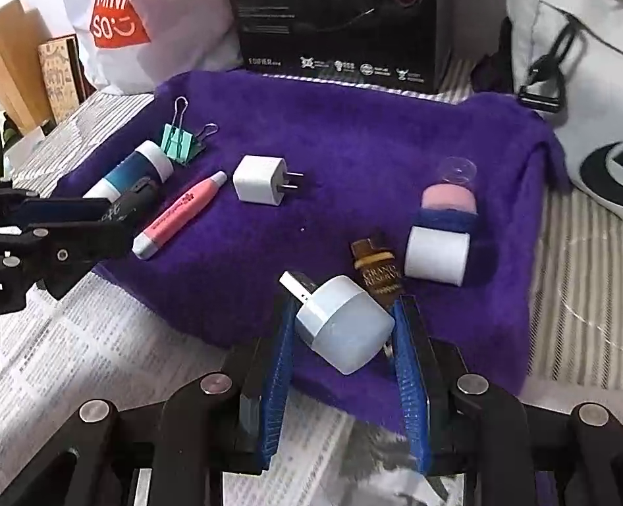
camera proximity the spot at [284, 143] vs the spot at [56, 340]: The spot at [56, 340].
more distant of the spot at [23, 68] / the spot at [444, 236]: The spot at [23, 68].
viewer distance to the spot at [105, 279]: 26.4 centimeters.
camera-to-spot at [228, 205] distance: 28.5 centimeters.
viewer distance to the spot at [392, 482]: 16.7 centimeters.
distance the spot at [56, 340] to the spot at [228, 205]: 16.2 centimeters.
